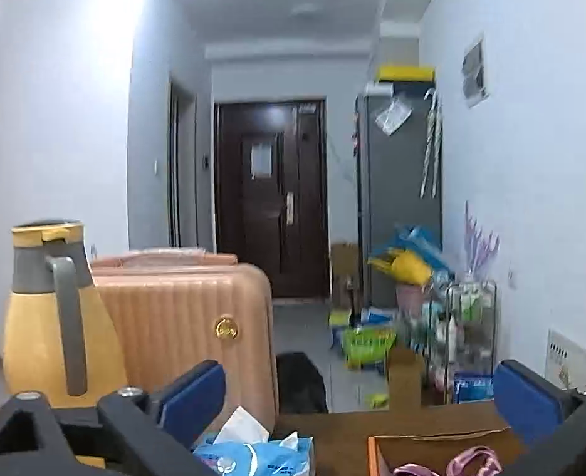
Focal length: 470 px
Q: In this picture, how far from the camera is the box at pixel x=380, y=461? (Unit: m) Use a full sentence.
A: By my estimate, the box at pixel x=380, y=461 is 0.43 meters from the camera.
Q: At what distance from the camera does pixel x=340, y=242 appear? (Unit: m) Use a full sentence.
A: Along the camera's viewing axis, pixel x=340, y=242 is 4.79 meters out.
Q: How far into the scene is pixel x=98, y=113, counting from the camera? (Unit: m) Use a full sentence.
A: From where the picture was taken, pixel x=98, y=113 is about 2.65 meters away.
Q: Compare the depth of pixel x=317, y=44 and pixel x=101, y=46; which is closer to the camera? Use a full sentence.
A: Checking pixel x=317, y=44 against pixel x=101, y=46, the one with less depth is pixel x=101, y=46.
Q: Tell me the distance between the box at pixel x=380, y=461 and pixel x=340, y=242. (Unit: m) Use a full sentence.
A: Measured in 3D, the distance from the box at pixel x=380, y=461 to pixel x=340, y=242 is 4.38 meters.
Q: What's the range from the camera to pixel x=383, y=195? (Unit: m) Use a full sentence.
A: From where the picture was taken, pixel x=383, y=195 is about 3.09 meters away.
Q: What is the distance between pixel x=101, y=46 and pixel x=383, y=195, measured point to point? (Unit: m) Use a full sentence.
A: The direct distance between pixel x=101, y=46 and pixel x=383, y=195 works out to 2.11 meters.
Q: what is distance of pixel x=442, y=356 to the camera
(Unit: m) Use a full sentence.
A: Measured from the camera, pixel x=442, y=356 is 2.15 meters away.
